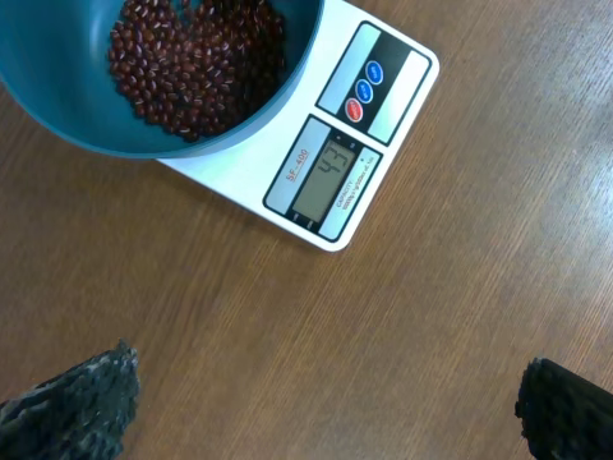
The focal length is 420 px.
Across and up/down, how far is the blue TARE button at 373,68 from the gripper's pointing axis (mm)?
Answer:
25mm right, then 48mm up
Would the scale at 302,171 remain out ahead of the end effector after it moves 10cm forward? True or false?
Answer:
true
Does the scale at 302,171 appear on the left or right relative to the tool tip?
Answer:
left
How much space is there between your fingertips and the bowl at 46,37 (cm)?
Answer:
25.1cm
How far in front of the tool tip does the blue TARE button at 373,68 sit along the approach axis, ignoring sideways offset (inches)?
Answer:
8.9in
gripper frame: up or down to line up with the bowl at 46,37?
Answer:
up
